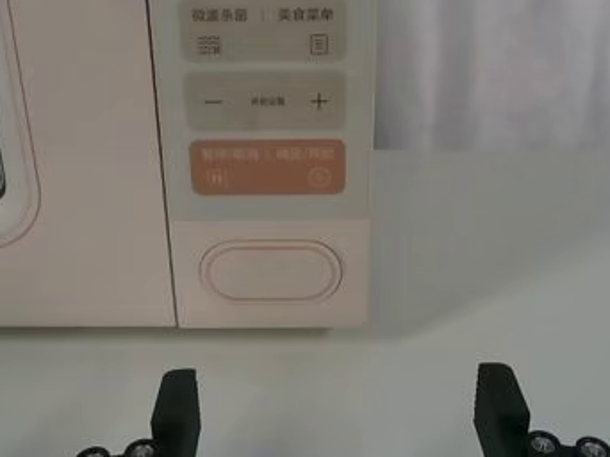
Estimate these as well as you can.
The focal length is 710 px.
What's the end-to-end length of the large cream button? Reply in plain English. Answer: Best guess, 5.7 centimeters.
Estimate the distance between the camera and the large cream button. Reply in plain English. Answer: 28.5 centimeters or so.
